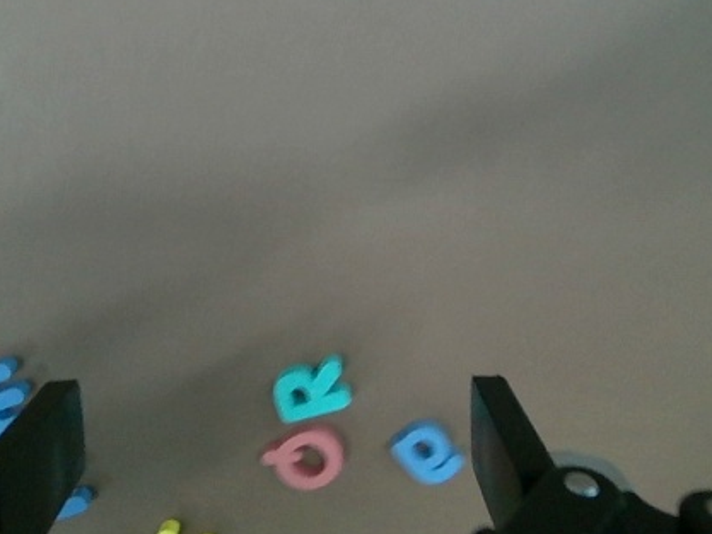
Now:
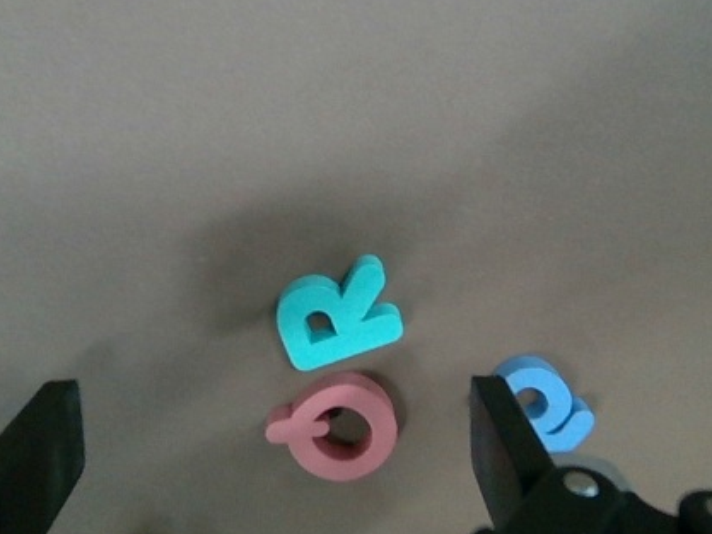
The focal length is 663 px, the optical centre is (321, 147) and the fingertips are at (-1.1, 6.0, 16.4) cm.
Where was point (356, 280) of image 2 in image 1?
[324, 369]
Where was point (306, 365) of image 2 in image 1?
[288, 420]
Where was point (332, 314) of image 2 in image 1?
[307, 389]
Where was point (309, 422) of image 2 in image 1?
[289, 453]
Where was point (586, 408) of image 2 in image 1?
[459, 454]
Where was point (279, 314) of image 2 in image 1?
[275, 388]
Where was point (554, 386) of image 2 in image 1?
[440, 439]
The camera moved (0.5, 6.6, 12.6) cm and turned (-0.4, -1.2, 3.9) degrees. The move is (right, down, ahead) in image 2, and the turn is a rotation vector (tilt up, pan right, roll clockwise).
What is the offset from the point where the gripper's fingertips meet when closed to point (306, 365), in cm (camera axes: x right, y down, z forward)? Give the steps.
Same point in image 1: (288, 420)
Lens distortion: too large to triangulate
Estimated depth ≈ 19.2 cm
Right of the camera = (x − centre x) × depth / focal length = (306 − 321) × 19.2 / 663 = -0.4 cm
Down from the camera = (y − centre y) × depth / focal length = (365 − 147) × 19.2 / 663 = 6.3 cm
From the fingertips = (right, down, depth) − fingertips = (-0.4, 6.3, 19.2) − (-1.1, 6.0, 16.4) = (0.7, 0.3, 2.8) cm
Is that point where the fingertips would close? no
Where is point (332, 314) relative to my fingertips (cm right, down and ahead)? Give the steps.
Same point in image 1: (307, 389)
Lens distortion: small
Without the rotation = (307, 389) rotated by (0.4, 1.2, -3.9) degrees = (337, 384)
Parallax in y = 384 − 314 = 70 px
Pixels from centre = 384 − 147 = 237 px
Depth = (focal length × move down − pixels from centre × move ahead) / parallax = (663 × 6.6 − 237 × 12.6) / 70 = (4375.8 − 2986.2) / 70 = 1389.6 / 70 = 19.9 cm
Right of the camera = (x − centre x) × depth / focal length = (332 − 321) × 19.9 / 663 = 0.3 cm
Down from the camera = (y − centre y) × depth / focal length = (314 − 147) × 19.9 / 663 = 5.0 cm
From the fingertips = (right, down, depth) − fingertips = (0.3, 5.0, 19.9) − (-1.1, 6.0, 16.4) = (1.4, -1.0, 3.5) cm
Is that point where the fingertips would close? no
